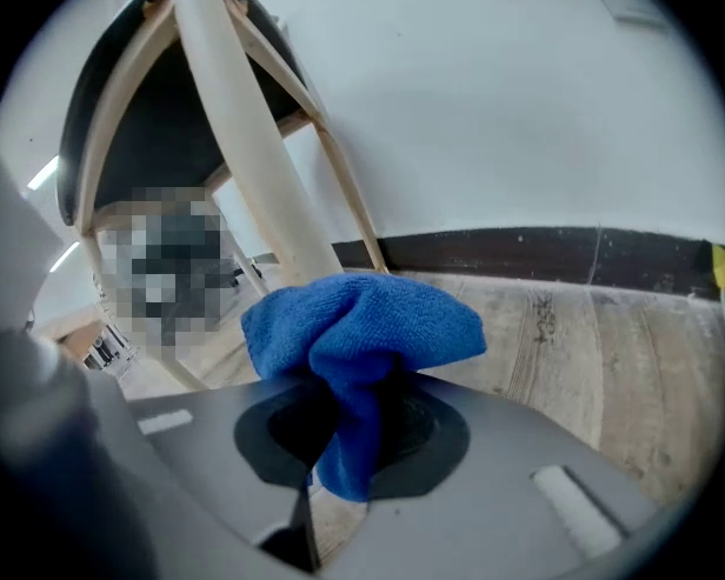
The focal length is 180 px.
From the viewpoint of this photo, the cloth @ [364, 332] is 7.5cm away.
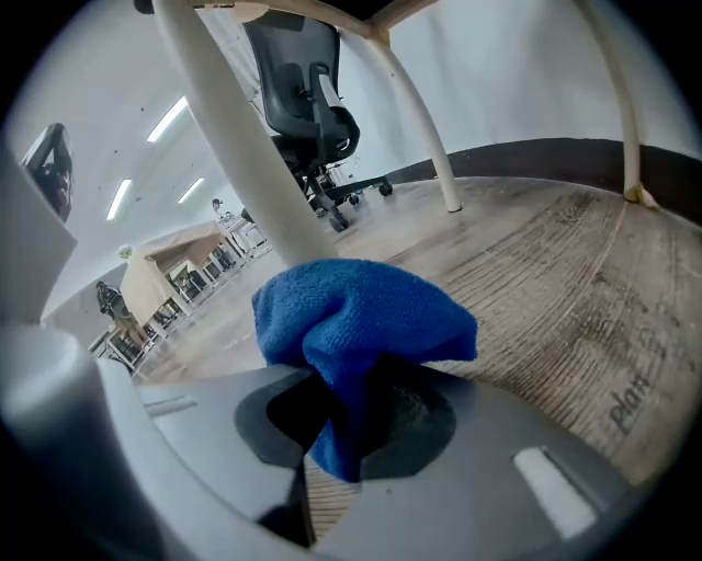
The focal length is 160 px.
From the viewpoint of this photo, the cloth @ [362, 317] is 7.4cm away.
